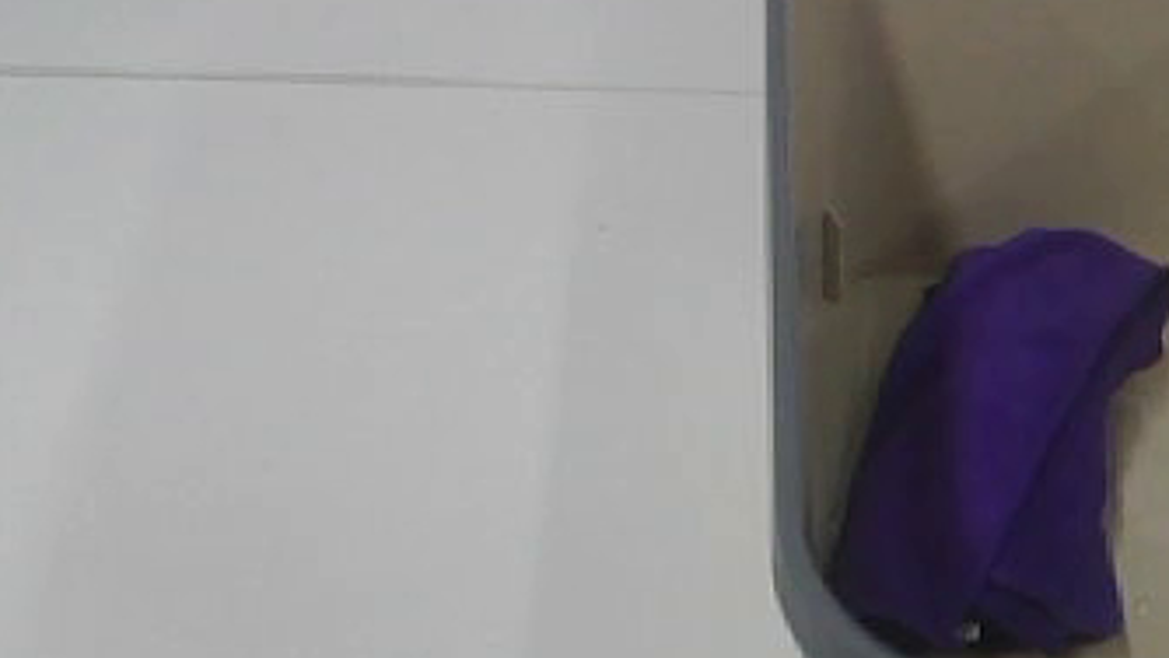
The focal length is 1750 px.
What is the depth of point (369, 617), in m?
0.551
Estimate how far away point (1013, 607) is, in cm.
53.3
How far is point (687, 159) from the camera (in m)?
0.689
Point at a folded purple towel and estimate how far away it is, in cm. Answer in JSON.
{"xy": [1009, 439], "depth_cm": 54.0}
